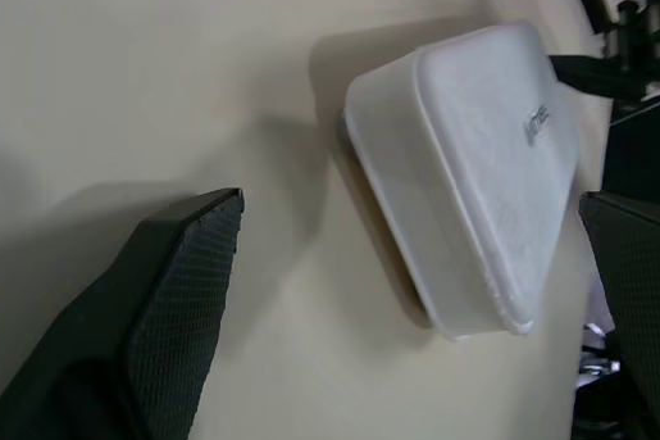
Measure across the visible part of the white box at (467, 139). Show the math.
True size ≈ 7.8 cm
Endpoints: (426, 47), (539, 300)
Size in pixels = √((539 − 426)² + (300 − 47)²) = 277 px
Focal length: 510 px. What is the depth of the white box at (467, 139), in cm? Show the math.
Distance = focal length × true size / size in pixels = 510 × 7.8 / 277 = 14.4 cm
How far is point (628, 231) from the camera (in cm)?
8.4
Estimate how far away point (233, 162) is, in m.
0.113
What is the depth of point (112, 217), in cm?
8.9
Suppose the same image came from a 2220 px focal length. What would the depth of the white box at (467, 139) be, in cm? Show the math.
Distance = focal length × true size / size in pixels = 2220 × 7.8 / 277 = 62.5 cm
